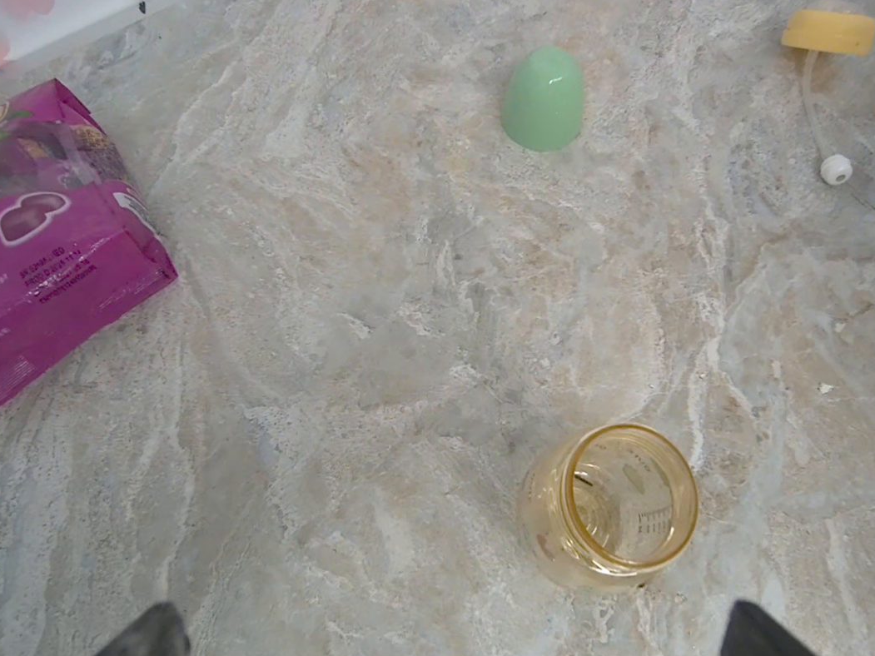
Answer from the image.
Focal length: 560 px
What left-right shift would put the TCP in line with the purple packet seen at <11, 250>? It's 238 millimeters left.
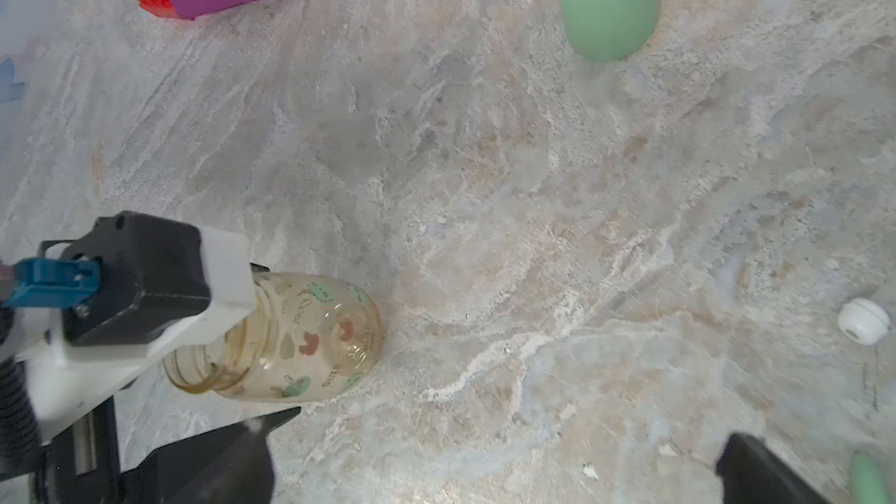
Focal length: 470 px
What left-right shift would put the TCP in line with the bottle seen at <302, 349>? It's 114 millimeters left.
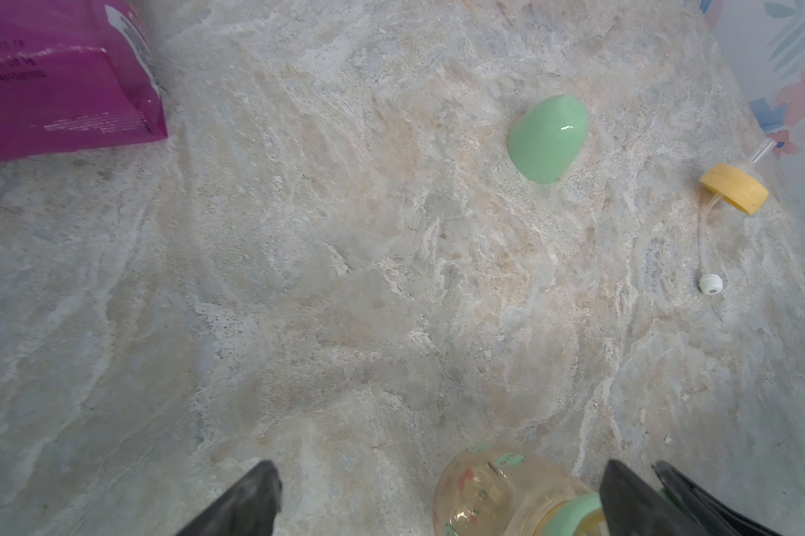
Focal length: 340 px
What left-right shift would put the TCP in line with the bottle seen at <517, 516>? It's 30 millimeters right.
